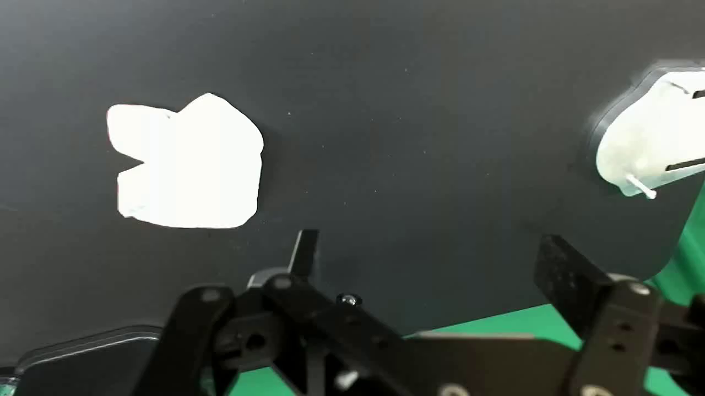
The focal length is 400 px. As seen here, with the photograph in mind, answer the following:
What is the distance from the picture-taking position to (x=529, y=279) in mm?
728

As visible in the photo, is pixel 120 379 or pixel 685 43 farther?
pixel 120 379

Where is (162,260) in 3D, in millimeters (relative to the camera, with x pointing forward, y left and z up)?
(577, 275, -87)

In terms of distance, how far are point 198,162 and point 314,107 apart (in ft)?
0.50

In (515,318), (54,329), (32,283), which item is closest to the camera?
(32,283)

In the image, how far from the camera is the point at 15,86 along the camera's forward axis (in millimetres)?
417

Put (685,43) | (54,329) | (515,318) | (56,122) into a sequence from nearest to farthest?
(56,122)
(685,43)
(54,329)
(515,318)

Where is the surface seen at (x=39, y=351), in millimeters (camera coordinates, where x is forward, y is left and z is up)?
(644, 503, -242)

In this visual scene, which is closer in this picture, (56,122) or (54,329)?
(56,122)

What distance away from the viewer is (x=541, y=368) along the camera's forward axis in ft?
0.28

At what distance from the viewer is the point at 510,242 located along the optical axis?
0.67 m

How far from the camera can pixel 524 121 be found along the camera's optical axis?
21.02 inches

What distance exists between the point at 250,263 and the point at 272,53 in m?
0.31

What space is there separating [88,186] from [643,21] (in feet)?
2.28

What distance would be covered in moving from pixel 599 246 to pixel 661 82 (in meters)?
0.30

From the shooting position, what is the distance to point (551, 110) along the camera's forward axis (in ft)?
1.74

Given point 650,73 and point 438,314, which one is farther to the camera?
point 438,314

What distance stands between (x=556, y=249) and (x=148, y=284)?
600mm

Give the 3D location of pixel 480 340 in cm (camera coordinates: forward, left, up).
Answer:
(9.6, -3.0, -3.3)

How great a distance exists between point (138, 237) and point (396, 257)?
1.227ft

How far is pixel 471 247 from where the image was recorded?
65.7 cm

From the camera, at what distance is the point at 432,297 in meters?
0.72

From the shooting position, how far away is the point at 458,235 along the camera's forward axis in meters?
0.64
